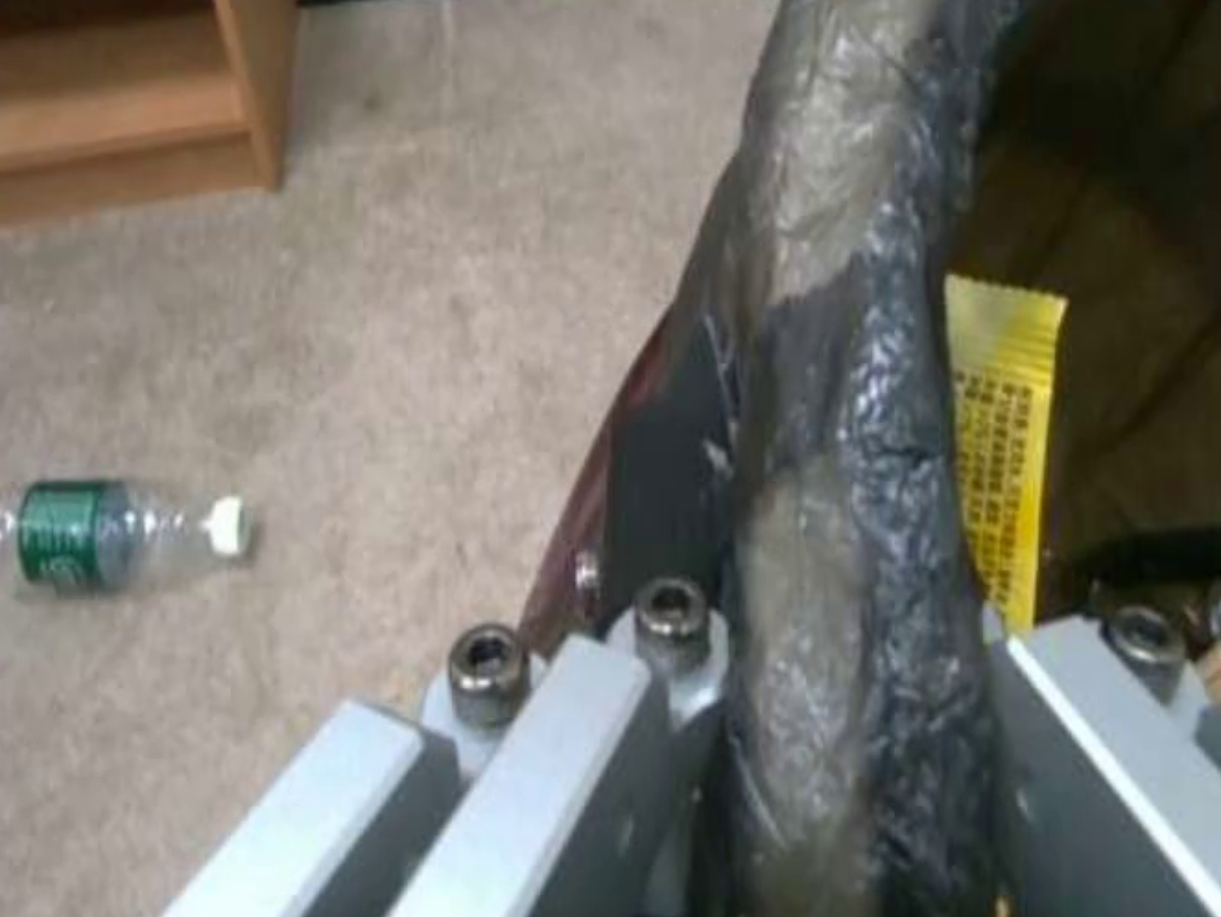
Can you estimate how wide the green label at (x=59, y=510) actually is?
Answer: 5.5cm.
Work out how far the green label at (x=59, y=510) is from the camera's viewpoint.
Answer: 61.7cm.
